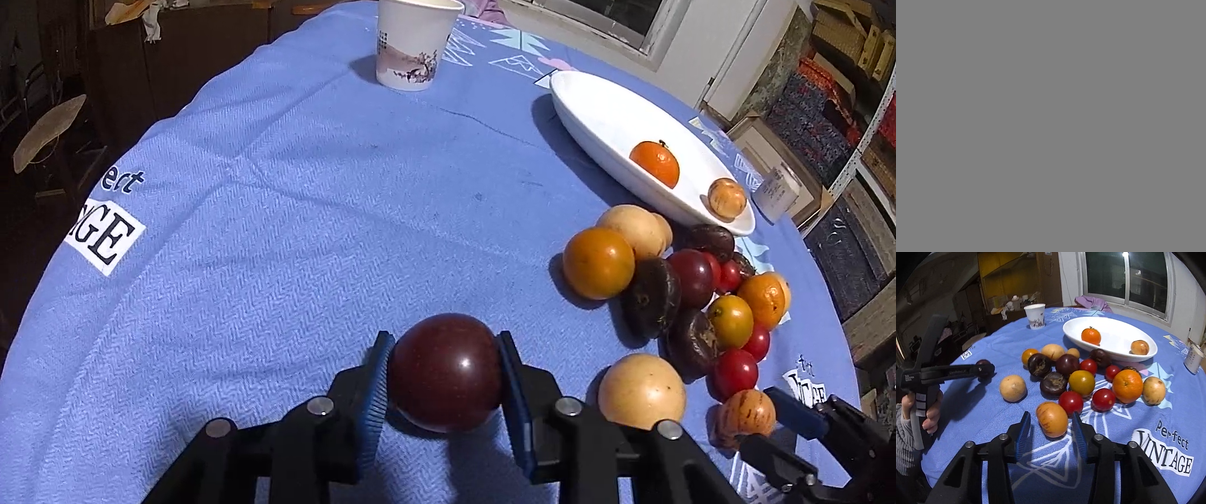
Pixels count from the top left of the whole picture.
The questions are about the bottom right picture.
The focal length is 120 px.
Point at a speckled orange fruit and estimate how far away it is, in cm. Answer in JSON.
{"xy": [1052, 418], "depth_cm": 11.3}
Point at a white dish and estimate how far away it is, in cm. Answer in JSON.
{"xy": [1119, 353], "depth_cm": 17.3}
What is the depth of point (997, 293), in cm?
135.5
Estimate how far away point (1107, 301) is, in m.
1.06
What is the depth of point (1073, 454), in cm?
11.3
